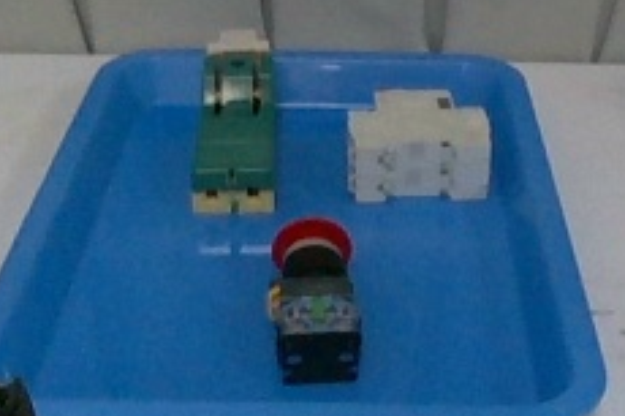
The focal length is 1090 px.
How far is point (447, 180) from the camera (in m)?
0.60
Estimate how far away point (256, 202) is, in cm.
58.8
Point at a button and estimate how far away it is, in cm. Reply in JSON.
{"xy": [319, 305], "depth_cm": 47.9}
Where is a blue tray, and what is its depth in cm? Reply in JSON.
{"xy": [88, 319], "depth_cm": 51.4}
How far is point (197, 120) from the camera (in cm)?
67.8
